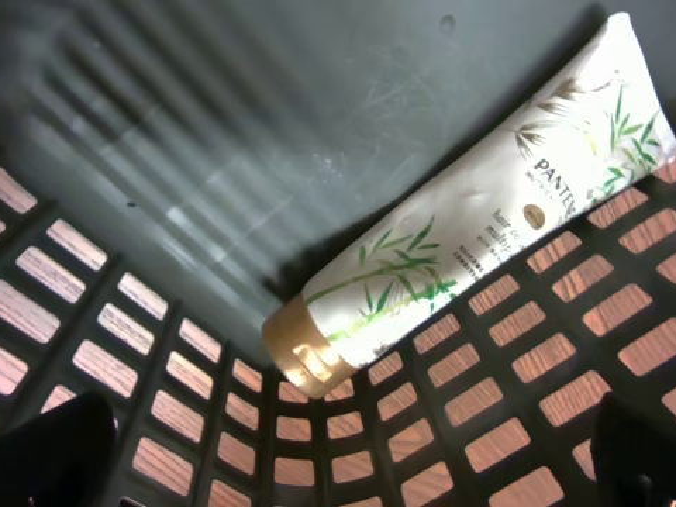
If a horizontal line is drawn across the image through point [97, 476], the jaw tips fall above it.
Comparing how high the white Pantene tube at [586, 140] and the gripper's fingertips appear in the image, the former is higher.
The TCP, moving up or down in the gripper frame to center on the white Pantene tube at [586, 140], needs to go 0.03 m up.
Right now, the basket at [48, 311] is 0.13 m from the gripper tips.
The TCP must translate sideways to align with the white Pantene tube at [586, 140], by 0.10 m to the right.
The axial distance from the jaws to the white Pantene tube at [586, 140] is 0.12 m.
